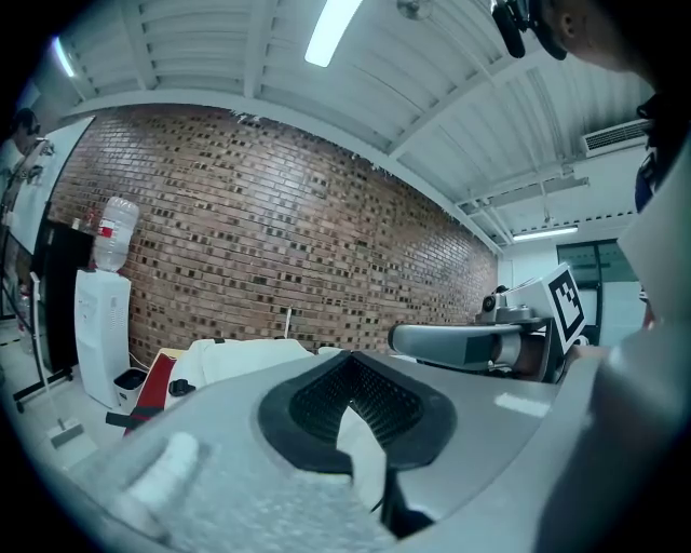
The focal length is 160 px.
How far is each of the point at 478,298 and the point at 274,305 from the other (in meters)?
3.109

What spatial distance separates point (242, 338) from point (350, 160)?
177.4 centimetres

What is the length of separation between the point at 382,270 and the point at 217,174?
158.4 centimetres

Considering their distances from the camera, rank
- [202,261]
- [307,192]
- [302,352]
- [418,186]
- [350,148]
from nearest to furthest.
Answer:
[302,352], [202,261], [307,192], [350,148], [418,186]

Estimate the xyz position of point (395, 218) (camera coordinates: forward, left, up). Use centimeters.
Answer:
(159.3, -48.7, 54.7)

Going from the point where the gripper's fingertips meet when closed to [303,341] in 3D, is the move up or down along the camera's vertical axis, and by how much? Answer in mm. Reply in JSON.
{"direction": "down", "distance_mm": 477}

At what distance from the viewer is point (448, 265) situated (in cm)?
197.5

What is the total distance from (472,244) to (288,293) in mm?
2879

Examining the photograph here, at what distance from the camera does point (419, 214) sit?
1767mm

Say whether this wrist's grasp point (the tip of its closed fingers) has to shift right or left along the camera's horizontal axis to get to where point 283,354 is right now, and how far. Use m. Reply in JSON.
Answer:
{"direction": "left", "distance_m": 0.165}

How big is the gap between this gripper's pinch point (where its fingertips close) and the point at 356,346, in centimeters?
137.1

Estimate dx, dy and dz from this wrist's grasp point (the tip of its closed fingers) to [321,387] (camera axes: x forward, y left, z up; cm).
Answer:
(-3.7, 2.2, -0.6)

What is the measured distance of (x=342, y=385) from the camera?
9.3 cm

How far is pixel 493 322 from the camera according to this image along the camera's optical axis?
12.5 centimetres

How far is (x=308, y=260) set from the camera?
47.30 inches

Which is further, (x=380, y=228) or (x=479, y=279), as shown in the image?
(x=479, y=279)

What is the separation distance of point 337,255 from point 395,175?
117.8cm

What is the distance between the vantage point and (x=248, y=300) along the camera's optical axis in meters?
1.009

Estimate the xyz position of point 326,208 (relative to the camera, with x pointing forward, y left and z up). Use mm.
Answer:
(1278, 177, 516)

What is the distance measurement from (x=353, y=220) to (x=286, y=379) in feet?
4.624

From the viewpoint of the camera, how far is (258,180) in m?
1.048

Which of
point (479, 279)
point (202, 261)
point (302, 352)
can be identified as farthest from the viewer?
point (479, 279)

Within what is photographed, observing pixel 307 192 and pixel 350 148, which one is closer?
pixel 307 192

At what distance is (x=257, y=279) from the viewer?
1041 mm

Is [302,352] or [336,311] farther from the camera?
[336,311]

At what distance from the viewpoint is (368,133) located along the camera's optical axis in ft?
5.082

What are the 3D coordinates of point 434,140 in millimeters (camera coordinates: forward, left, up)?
(1405, -966, 1469)
